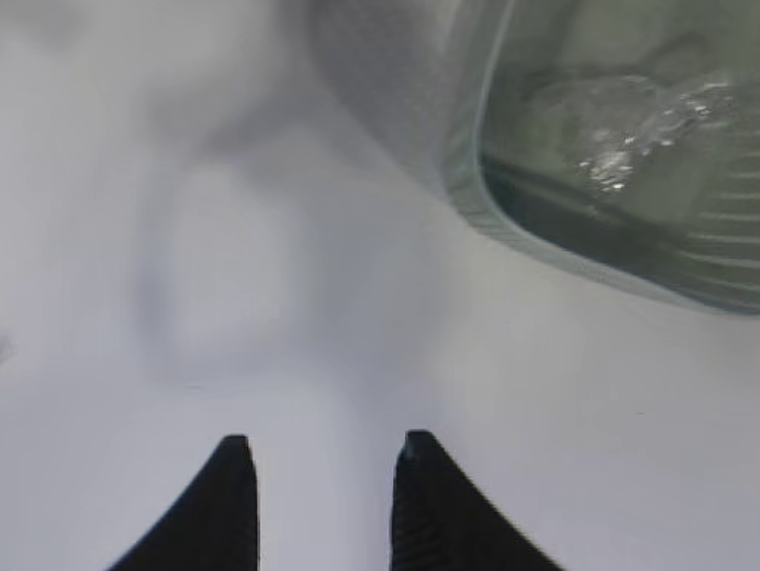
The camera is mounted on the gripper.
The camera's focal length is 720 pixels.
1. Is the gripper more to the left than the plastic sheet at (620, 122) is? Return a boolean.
True
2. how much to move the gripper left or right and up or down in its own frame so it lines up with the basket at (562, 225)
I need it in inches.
To center the basket at (562, 225) on the tool axis, the gripper moves 4.7 in to the right and 1.5 in down.
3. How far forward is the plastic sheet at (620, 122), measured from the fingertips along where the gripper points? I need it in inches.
To be level with the plastic sheet at (620, 122), the gripper must still advance 8.4 in.
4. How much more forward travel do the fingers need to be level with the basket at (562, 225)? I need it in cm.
Along the tool axis, the basket at (562, 225) sits beyond the tool tip by 23.0 cm.
